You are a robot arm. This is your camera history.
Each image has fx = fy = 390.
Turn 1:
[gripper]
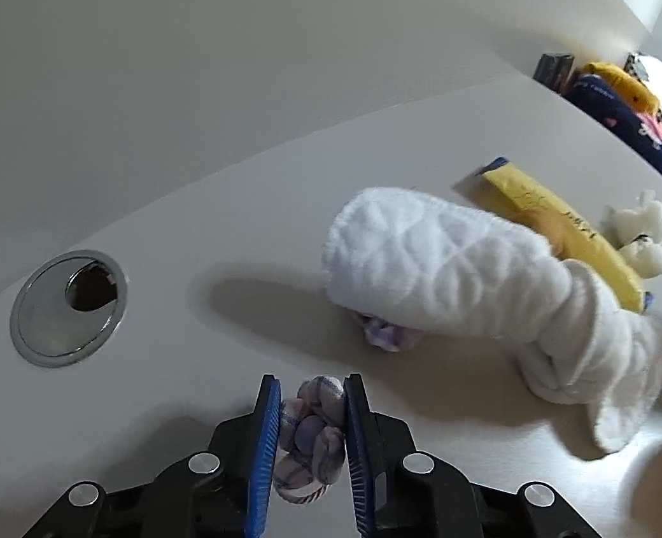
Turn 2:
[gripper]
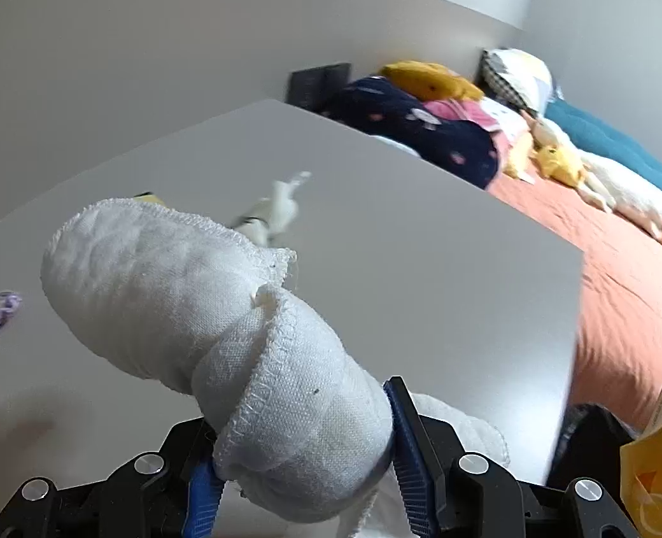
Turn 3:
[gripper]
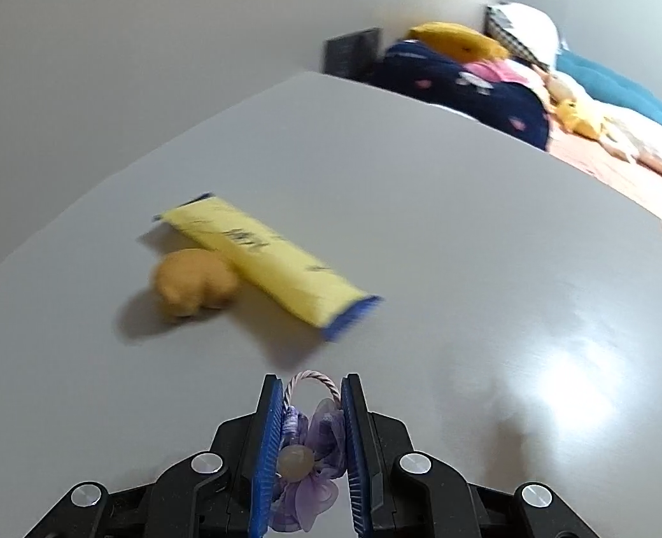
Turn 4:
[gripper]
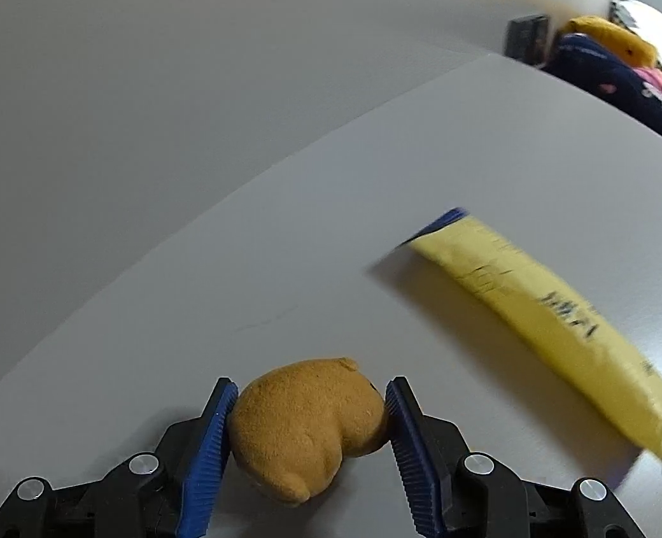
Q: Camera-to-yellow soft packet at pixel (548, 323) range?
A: 12.7 cm
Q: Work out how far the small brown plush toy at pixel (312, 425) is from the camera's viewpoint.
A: 9.1 cm
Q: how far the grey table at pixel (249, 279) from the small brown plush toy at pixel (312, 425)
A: 9.4 cm
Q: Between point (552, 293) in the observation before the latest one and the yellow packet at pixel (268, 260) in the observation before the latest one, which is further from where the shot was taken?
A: point (552, 293) in the observation before the latest one
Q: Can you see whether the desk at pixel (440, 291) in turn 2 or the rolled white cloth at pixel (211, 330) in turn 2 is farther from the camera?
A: the desk
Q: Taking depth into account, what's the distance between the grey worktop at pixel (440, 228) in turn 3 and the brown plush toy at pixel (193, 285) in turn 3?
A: 17.6 cm
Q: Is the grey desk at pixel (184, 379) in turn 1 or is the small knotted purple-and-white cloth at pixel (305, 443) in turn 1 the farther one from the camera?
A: the grey desk
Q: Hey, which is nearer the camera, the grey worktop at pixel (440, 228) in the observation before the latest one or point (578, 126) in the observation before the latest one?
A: the grey worktop at pixel (440, 228) in the observation before the latest one
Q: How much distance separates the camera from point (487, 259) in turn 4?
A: 15.0 cm
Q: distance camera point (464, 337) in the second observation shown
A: 28.4 cm
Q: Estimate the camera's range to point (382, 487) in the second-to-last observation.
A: 7.1 cm
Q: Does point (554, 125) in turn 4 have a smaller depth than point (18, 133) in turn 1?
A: no
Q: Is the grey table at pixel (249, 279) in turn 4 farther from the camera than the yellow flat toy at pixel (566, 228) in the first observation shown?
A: no
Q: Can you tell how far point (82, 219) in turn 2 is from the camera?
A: 10.6 cm
